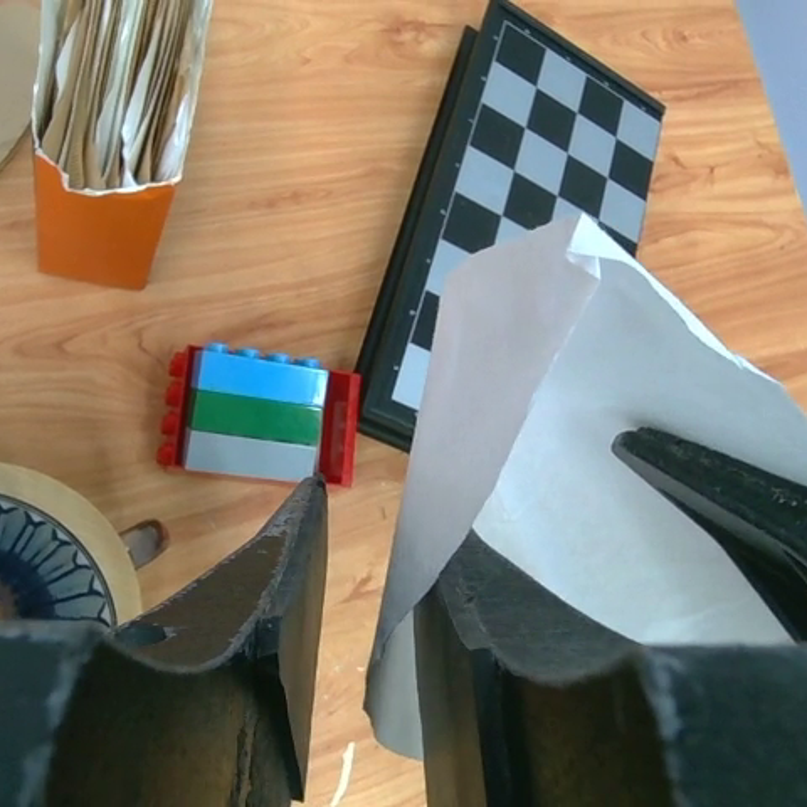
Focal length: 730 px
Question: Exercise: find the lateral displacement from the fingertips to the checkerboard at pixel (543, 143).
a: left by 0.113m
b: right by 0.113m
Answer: b

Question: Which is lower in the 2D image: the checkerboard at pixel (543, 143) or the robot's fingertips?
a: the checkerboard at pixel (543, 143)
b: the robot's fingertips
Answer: b

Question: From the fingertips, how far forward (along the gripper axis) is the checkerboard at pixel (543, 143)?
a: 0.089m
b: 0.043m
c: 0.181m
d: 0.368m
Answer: d

